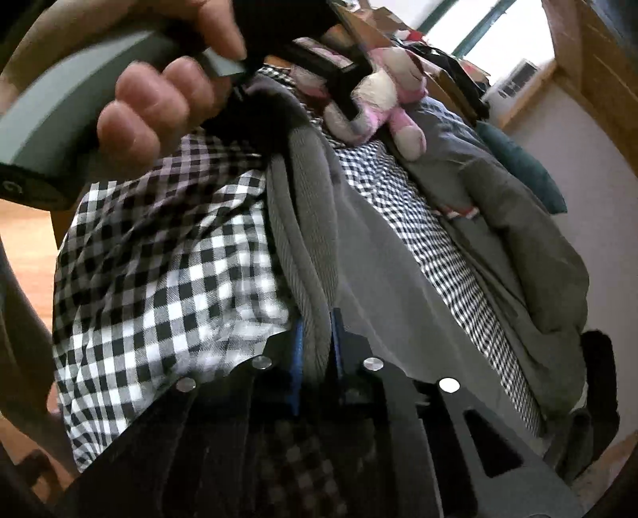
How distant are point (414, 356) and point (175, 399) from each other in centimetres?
16.2

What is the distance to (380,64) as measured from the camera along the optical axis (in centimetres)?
28.9

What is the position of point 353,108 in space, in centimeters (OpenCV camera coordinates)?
(2.1, -9.6, 13.5)

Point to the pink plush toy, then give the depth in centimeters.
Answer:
(382, 99), 30.5 centimeters

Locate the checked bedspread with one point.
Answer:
(159, 279)

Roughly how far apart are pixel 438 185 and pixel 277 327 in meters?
0.372

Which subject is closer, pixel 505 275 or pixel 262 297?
pixel 262 297

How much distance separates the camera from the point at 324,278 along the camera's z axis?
0.444 feet

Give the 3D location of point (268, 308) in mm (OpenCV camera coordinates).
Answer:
(-28, 27, 127)

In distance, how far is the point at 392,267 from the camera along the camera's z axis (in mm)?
196

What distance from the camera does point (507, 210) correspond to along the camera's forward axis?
293mm

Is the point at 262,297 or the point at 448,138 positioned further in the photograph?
the point at 448,138

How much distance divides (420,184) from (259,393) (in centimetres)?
40.3

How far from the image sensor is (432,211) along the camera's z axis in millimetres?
362

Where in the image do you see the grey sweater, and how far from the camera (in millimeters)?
[314, 255], 139 millimeters

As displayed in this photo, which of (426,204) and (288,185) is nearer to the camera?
(288,185)

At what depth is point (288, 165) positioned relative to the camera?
0.158m

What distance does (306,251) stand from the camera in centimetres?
13.5

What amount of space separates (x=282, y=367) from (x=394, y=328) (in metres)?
0.115

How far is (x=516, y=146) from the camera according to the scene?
1.713 feet
